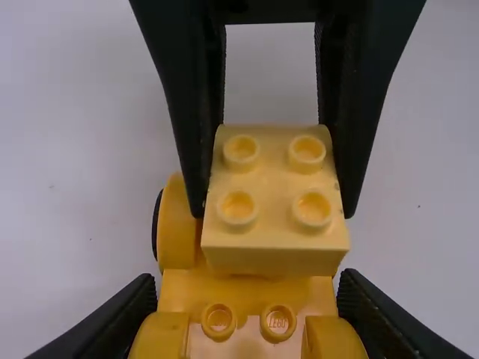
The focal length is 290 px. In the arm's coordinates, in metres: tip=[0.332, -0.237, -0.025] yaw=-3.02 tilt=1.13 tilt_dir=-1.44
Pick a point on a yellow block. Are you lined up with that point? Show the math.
Yellow block: pixel (275, 191)
Going straight down, the gripper lands at: (247, 288)
Error right in the image ≈ 0.009 m
Error up in the image ≈ 0.012 m
Image right, in the arm's axes = (cos(yaw), sin(yaw)) = (cos(-3.02), sin(-3.02)) = (-0.993, -0.121)
Image up, in the arm's axes = (-sin(yaw), cos(yaw)) = (0.121, -0.993)
Move = error right * image right + error up * image up = 0.009 * (-0.993, -0.121) + 0.012 * (0.121, -0.993) = (-0.007, -0.013) m
New position = tip + move = (0.332, -0.237) + (-0.007, -0.013) = (0.325, -0.250) m
Length of the move = sqrt((-0.007)^2 + (-0.013)^2) = 0.015 m
Lined up (within 0.02 m)? 0.015 < 0.02, so yes
